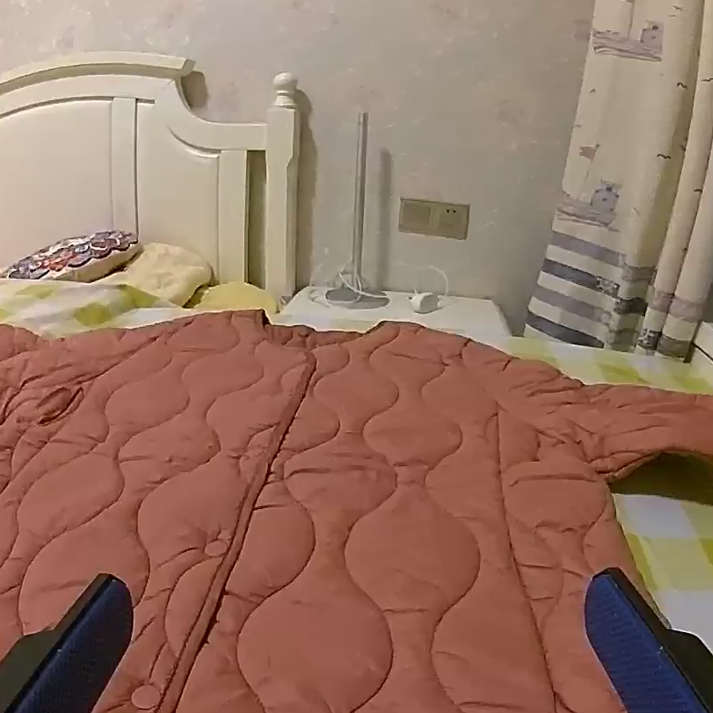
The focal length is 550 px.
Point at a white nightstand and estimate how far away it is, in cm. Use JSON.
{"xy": [461, 316], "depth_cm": 123.8}
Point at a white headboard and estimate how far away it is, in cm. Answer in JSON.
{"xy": [76, 145], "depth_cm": 122.7}
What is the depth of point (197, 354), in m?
0.548
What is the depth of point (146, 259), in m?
1.224
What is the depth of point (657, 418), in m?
0.425
